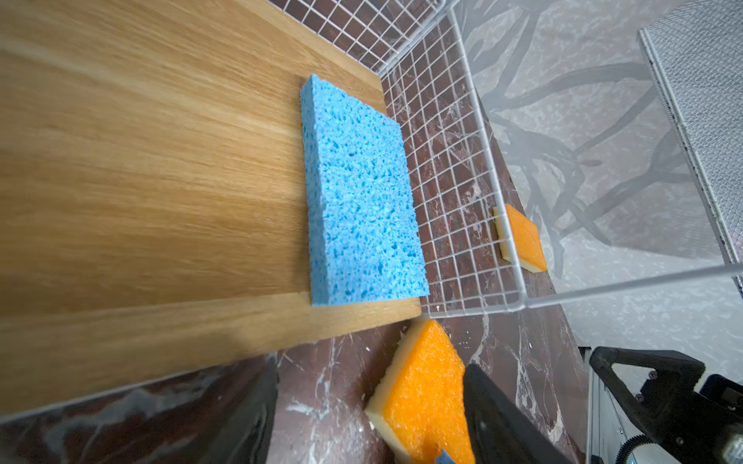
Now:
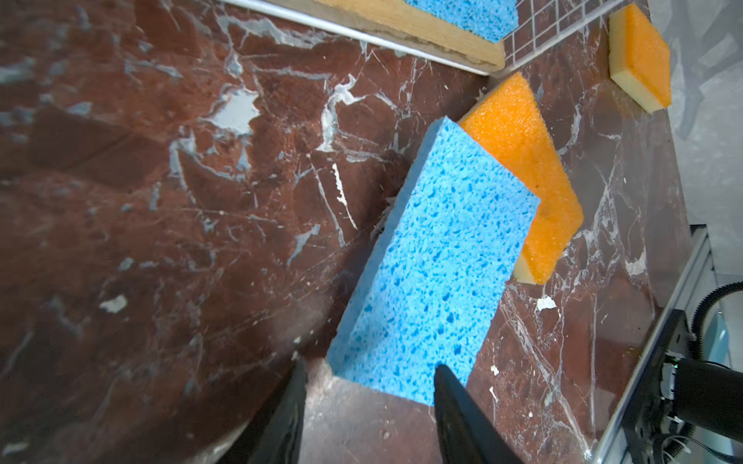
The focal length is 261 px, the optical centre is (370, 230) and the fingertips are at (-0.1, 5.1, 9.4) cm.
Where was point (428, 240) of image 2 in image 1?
out of view
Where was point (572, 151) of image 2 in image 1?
[487, 344]
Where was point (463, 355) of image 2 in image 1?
out of view
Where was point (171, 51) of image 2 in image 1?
out of view
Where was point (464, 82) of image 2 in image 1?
[386, 331]
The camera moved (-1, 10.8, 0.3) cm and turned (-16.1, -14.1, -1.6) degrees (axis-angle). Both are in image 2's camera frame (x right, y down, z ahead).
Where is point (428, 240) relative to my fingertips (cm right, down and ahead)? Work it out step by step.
Match in image 1: out of view, so can't triangulate
Estimated depth ≈ 12.3 cm
Right of the camera = (x − centre x) × depth ÷ focal length = (428 − 370) × 12.3 ÷ 261 = 2.7 cm
Down from the camera = (y − centre y) × depth ÷ focal length = (240 − 230) × 12.3 ÷ 261 = 0.5 cm
Offset = (right, down, depth) − fingertips = (2.7, 0.5, 12.3) − (-0.1, 5.1, 9.4) = (2.8, -4.6, 2.9) cm
Between the fingers? no
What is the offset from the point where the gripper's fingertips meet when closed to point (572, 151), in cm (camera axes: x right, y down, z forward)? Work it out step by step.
Match in image 1: (487, 344)
Lens distortion: small, but non-square pixels can throw off triangulation
Estimated depth ≈ 24.2 cm
Right of the camera ≈ 18.9 cm
Down from the camera ≈ -6.9 cm
Offset = (right, down, depth) − fingertips = (18.9, -6.9, 24.2) − (-0.1, 5.1, 9.4) = (19.0, -12.0, 14.8) cm
Between the fingers? no
